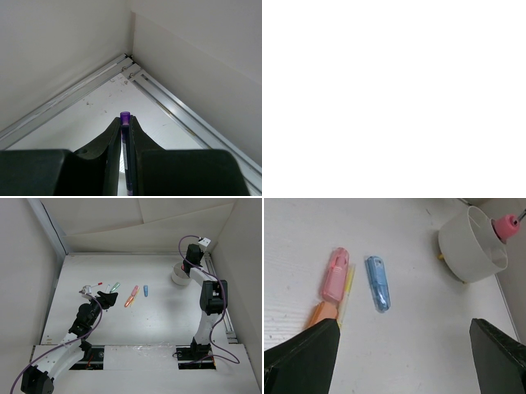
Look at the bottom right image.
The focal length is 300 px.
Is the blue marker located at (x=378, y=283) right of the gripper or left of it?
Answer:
left
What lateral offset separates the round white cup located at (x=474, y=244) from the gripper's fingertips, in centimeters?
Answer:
11.9 cm to the right
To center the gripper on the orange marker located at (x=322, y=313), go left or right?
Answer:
left
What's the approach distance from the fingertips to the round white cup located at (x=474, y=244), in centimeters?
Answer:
34.2 cm
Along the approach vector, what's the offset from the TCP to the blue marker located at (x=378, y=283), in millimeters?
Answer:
201 mm
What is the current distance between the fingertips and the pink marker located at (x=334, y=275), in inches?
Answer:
9.8 in
